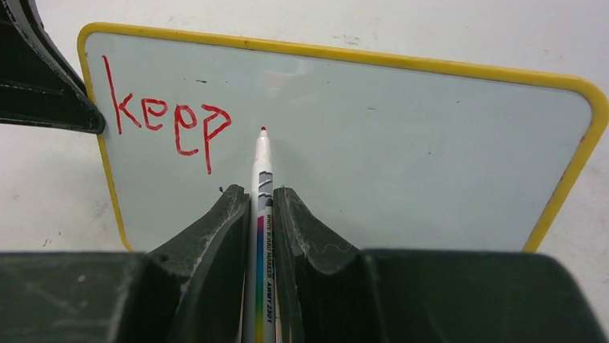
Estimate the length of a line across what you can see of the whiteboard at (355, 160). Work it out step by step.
True span ~ 29.3 cm
Edges: (102, 135), (573, 182)
Span in the image = sqrt((573 - 102)**2 + (182 - 135)**2) = 473 px
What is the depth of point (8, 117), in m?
0.223
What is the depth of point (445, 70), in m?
0.166
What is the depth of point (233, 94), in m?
0.211
